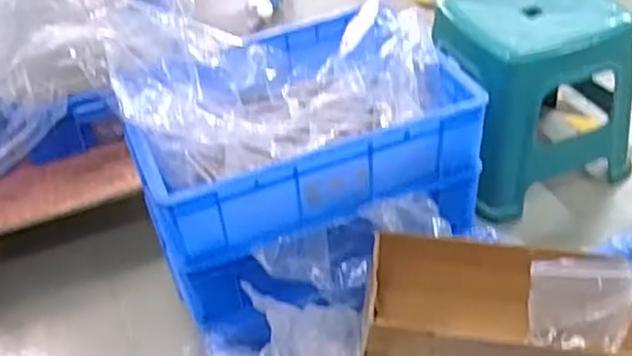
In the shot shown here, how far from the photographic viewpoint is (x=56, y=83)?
1.09 metres

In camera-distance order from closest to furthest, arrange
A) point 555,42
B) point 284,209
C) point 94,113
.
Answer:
point 284,209
point 555,42
point 94,113

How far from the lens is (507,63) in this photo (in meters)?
1.01

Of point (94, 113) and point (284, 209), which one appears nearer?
point (284, 209)

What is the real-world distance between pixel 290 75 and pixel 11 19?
44.3cm

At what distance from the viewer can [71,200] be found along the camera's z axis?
1109mm

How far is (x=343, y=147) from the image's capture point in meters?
0.82

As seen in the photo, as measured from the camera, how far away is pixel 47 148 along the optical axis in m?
1.15

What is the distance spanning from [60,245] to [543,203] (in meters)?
0.78

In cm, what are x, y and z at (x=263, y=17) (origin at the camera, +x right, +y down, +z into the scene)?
(-12.4, -37.5, 168.8)

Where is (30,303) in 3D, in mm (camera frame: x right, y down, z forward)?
(-446, 195, 1115)

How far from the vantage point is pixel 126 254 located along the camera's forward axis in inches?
46.70

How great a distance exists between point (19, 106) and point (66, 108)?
68 millimetres

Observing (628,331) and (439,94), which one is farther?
(439,94)

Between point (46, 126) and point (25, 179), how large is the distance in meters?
0.11

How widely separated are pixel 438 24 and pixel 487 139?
0.20 metres

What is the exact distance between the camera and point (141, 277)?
3.705 feet

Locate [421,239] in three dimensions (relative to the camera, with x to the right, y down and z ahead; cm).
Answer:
(12.0, 7.0, 81.3)

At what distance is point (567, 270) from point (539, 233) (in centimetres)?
41.6

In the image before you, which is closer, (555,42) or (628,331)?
(628,331)

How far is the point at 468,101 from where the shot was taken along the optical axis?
85.4cm

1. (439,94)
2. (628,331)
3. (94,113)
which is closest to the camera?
(628,331)

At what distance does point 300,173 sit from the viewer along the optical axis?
2.655 ft
